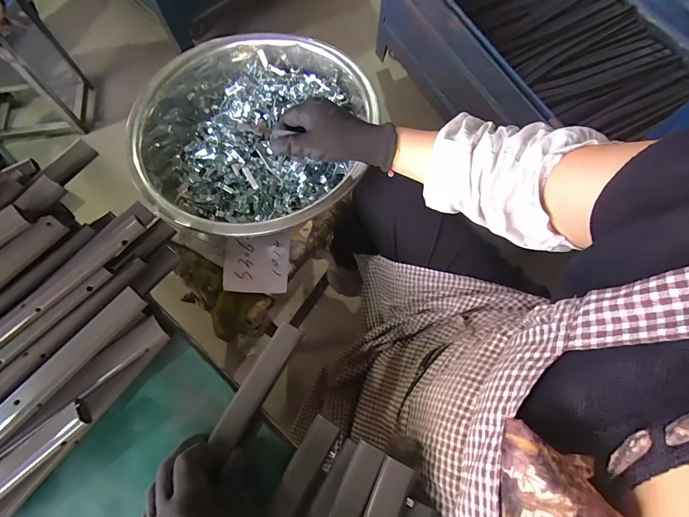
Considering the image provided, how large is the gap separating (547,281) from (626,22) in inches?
59.53

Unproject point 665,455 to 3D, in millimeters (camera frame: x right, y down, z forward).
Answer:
(143, 88, 157)

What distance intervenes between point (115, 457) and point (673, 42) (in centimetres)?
204.4

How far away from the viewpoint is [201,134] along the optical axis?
2.062ft

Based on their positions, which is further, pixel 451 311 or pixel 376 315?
pixel 376 315

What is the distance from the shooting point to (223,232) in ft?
1.556

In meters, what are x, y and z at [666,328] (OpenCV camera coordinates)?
(0.158, 0.034, 0.172)

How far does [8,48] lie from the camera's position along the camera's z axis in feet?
3.557

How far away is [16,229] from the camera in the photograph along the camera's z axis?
372mm

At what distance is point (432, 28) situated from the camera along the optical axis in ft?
3.514

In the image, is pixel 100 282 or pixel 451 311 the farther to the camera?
pixel 451 311

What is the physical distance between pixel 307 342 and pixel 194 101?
0.712m

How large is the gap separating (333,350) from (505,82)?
0.889 m

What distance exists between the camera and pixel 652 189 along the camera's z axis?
0.216m

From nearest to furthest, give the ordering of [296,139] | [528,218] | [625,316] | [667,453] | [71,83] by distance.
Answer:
[667,453] → [625,316] → [528,218] → [296,139] → [71,83]

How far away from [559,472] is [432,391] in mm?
212

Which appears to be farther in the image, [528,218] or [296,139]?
[296,139]

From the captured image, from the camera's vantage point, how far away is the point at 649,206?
21.0 centimetres

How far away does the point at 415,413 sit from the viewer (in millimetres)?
385

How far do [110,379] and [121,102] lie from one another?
1.504 m

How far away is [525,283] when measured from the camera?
1.746 feet

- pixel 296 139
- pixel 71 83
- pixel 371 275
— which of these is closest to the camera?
pixel 296 139

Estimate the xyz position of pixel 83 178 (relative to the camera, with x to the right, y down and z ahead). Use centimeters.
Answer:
(-100.3, -30.8, 135.1)
